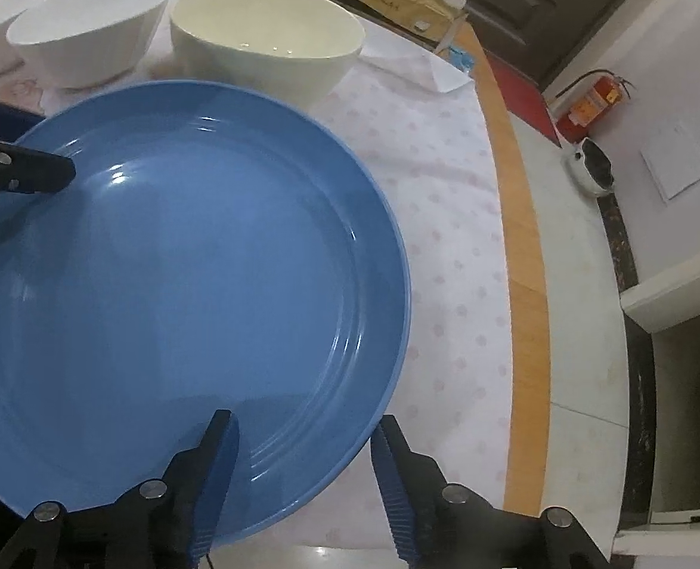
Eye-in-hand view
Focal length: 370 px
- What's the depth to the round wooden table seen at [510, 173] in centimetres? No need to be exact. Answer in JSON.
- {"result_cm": 30}
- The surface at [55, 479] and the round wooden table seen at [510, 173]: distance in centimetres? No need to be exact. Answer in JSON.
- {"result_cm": 37}
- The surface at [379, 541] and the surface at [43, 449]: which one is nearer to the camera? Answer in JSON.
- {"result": "surface at [43, 449]"}
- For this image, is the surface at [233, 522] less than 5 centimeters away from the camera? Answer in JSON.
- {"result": false}
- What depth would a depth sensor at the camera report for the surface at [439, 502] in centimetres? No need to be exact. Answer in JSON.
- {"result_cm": 7}
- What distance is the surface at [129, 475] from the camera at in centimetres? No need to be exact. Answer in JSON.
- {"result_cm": 10}
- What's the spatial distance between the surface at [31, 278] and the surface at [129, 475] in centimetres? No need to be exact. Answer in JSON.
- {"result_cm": 10}
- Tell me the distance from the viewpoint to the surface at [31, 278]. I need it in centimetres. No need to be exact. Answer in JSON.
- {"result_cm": 12}
